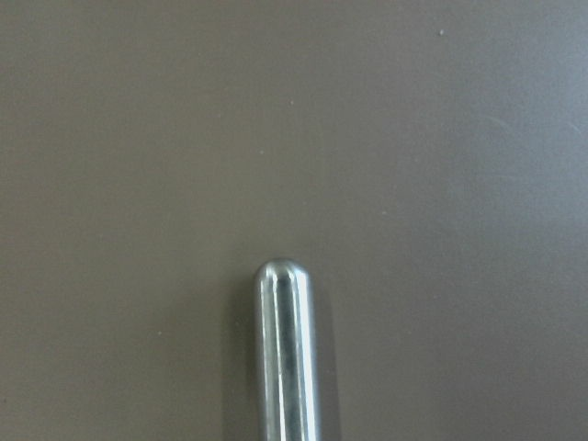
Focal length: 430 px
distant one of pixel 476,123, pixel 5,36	pixel 476,123
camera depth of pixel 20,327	16.6 cm
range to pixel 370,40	20.3 cm
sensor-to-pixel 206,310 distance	17.8 cm
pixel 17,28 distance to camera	17.5 cm
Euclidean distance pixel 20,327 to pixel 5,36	11.8 cm
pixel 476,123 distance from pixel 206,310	15.5 cm
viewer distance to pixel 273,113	19.1 cm
